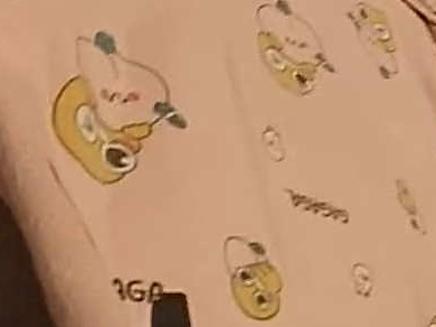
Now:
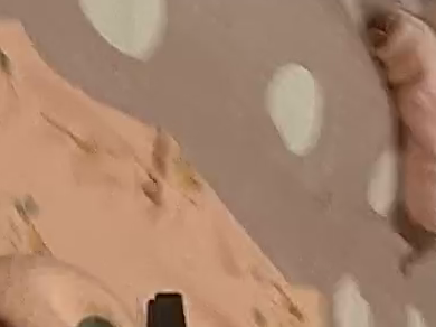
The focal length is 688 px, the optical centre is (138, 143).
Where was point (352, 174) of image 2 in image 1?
out of view
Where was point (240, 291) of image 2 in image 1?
out of view
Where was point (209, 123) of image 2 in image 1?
out of view
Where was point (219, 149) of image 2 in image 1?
out of view
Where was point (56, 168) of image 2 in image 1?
out of view
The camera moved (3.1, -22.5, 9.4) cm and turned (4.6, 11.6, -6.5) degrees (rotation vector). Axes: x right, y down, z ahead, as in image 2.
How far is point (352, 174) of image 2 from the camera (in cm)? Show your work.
Same point in image 1: out of view, so can't triangulate
Estimated depth: about 58.8 cm
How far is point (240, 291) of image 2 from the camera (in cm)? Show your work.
Same point in image 1: out of view, so can't triangulate
Estimated depth: about 36.6 cm
